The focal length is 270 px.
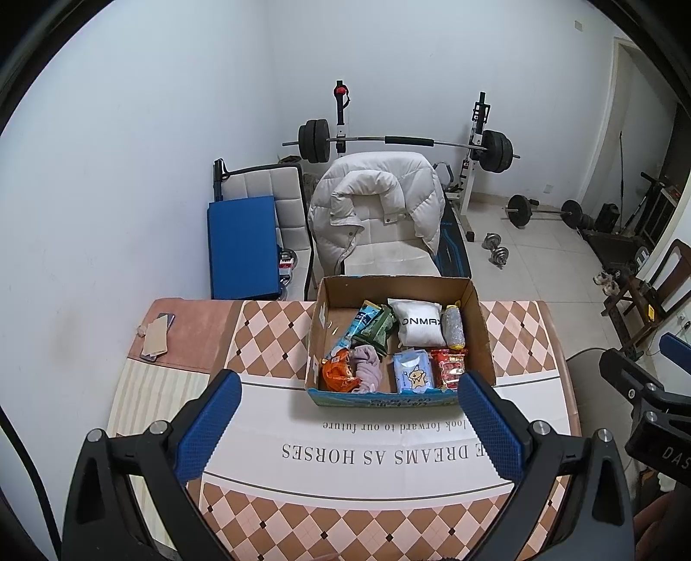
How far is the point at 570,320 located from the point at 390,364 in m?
1.599

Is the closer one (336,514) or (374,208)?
(336,514)

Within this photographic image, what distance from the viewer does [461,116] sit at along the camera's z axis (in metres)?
1.553

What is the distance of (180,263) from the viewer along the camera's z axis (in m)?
0.808

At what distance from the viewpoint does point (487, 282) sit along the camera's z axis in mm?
1532

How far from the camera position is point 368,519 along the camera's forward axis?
0.340 metres

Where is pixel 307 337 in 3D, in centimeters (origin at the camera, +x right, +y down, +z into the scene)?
(-9.1, 9.9, 58.7)

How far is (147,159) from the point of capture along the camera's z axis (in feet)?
1.804

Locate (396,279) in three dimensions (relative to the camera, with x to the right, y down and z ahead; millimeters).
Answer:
(101, -28, 543)

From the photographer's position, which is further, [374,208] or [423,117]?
[423,117]

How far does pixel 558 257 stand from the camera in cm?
166.7

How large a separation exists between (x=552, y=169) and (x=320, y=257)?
2.324m

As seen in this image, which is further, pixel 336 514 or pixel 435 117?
pixel 435 117

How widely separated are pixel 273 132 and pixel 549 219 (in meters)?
2.591

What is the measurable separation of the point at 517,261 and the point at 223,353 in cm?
191.1

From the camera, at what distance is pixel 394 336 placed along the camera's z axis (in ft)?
1.872

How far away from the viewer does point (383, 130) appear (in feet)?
5.631

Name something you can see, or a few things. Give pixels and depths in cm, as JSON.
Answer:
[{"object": "table", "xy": [268, 345], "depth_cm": 57.7}, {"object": "phone", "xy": [170, 319], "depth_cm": 62.4}, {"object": "box", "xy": [480, 319], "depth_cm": 47.6}]
